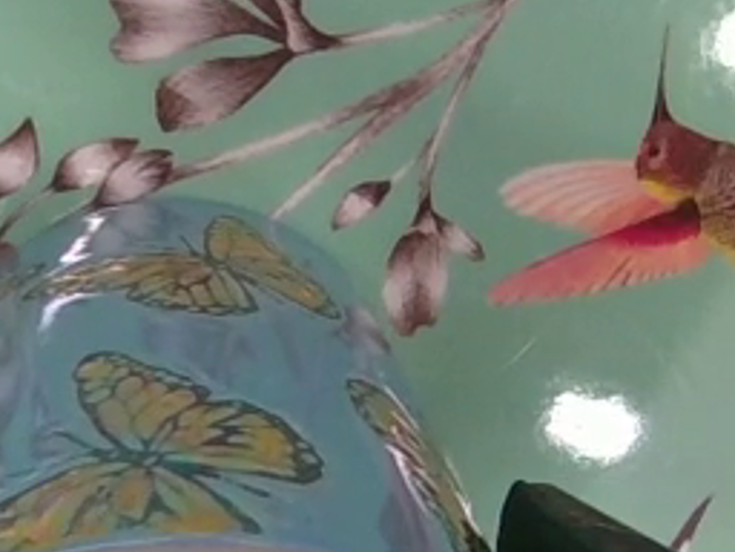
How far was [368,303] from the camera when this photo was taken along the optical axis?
0.206m

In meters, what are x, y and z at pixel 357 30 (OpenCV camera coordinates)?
(-0.002, -0.040, 0.191)

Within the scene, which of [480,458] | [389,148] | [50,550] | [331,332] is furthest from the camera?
[480,458]

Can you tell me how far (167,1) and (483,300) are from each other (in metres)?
0.077

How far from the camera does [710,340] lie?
0.732 feet

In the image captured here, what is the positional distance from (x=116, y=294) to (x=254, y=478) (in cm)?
5.1

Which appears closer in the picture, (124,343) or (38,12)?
(124,343)

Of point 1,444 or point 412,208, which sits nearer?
point 1,444

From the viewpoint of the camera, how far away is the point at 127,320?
14.4 cm

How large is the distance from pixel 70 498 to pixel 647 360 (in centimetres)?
14.2

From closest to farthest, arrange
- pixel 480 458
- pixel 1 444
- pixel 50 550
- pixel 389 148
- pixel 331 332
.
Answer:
pixel 50 550
pixel 1 444
pixel 331 332
pixel 389 148
pixel 480 458

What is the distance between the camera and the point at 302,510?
107mm

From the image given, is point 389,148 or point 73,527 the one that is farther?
point 389,148

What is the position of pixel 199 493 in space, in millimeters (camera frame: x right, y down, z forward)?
(-16, 21, 106)

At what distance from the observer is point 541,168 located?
0.205 meters

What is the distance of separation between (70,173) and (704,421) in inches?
5.12

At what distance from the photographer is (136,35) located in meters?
0.185

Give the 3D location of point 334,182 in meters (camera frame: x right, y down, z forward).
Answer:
(-0.006, -0.016, 0.199)

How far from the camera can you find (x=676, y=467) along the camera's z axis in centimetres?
23.1

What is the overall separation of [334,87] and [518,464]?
8.2 centimetres

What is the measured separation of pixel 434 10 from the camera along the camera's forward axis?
7.59 inches

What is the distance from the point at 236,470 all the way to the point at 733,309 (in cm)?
13.7

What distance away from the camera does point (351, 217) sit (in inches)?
7.93
